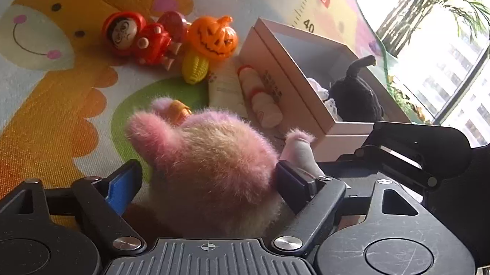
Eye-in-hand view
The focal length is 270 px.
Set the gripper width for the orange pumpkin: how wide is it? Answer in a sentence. I'd say 0.057 m.
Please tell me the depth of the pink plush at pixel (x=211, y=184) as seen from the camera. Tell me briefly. 0.114 m from the camera.
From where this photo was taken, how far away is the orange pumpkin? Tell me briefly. About 0.291 m from the camera.
